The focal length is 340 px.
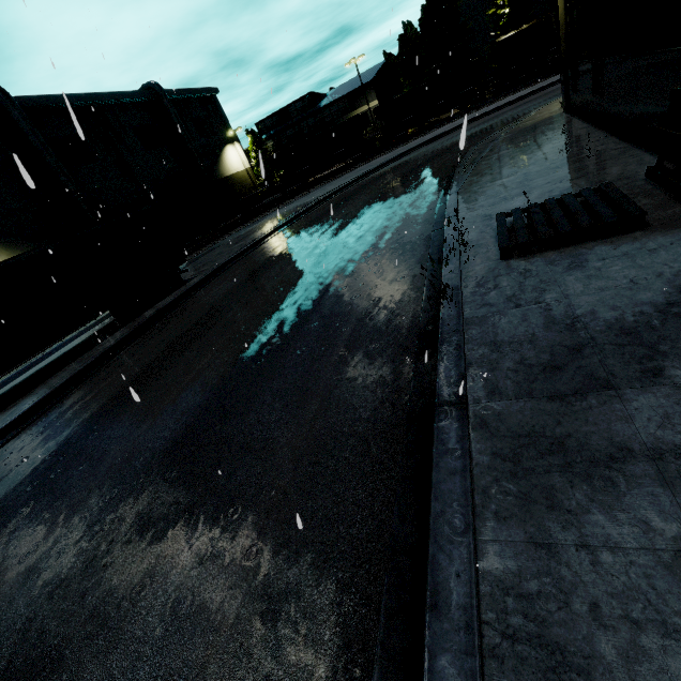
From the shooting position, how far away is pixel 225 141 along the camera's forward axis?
164 feet

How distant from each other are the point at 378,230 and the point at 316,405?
27.8ft

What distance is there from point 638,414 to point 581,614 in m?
1.63

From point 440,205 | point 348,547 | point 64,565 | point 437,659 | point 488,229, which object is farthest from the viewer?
point 440,205

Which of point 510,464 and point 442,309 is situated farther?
point 442,309

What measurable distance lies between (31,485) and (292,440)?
5.59m

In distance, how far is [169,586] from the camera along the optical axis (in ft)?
11.4

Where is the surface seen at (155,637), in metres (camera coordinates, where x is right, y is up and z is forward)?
(-1.67, -2.68, 3.10)

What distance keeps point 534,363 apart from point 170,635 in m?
4.36

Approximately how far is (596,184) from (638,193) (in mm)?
1206

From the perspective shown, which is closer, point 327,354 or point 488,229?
point 327,354

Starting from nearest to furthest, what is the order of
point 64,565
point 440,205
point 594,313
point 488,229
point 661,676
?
point 661,676 → point 594,313 → point 64,565 → point 488,229 → point 440,205

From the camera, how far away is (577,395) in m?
3.15

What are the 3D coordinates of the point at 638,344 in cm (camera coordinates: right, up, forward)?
(292, -4, 335)

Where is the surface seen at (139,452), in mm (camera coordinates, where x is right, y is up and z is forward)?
(-3429, -1910, 5863)

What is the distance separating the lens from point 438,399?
148 inches

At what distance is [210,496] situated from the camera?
4.32 meters

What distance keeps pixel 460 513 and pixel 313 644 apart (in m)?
1.48

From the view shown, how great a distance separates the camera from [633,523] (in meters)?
2.22

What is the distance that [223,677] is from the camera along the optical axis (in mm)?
2642

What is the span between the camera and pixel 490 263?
596cm

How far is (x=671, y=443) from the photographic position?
8.25 feet
